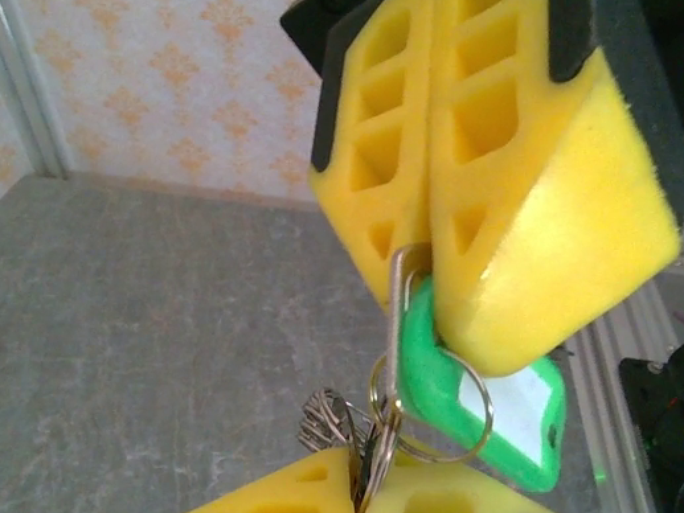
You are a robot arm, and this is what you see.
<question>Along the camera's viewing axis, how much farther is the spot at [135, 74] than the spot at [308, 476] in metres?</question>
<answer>0.567</answer>
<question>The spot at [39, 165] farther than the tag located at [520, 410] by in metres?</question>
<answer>0.645</answer>
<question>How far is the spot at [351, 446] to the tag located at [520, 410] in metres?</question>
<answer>0.028</answer>
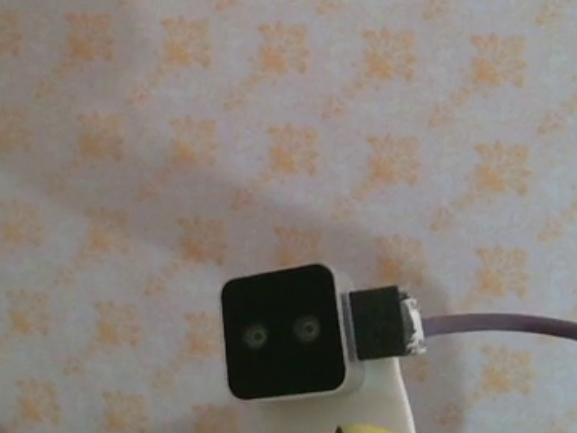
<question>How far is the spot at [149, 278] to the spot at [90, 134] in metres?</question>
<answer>0.152</answer>
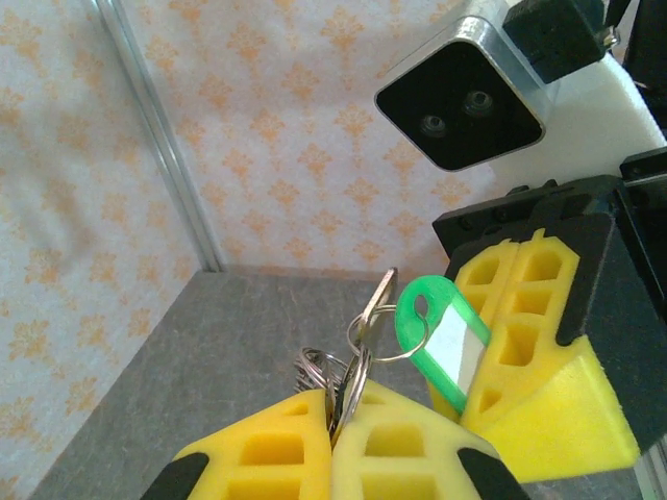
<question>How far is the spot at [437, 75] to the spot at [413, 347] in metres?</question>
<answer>0.078</answer>
